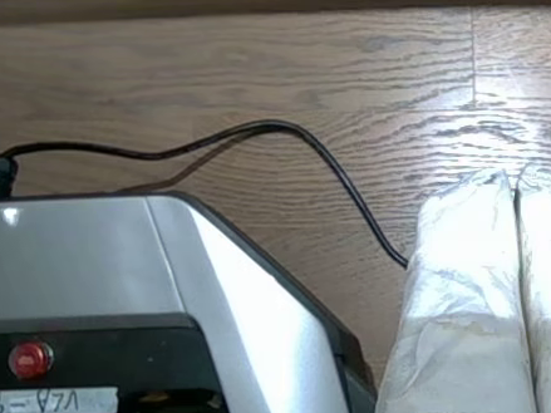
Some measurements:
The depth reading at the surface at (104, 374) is 639 millimeters.
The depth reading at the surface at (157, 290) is 631 millimeters.
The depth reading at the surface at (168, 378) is 627 millimeters.
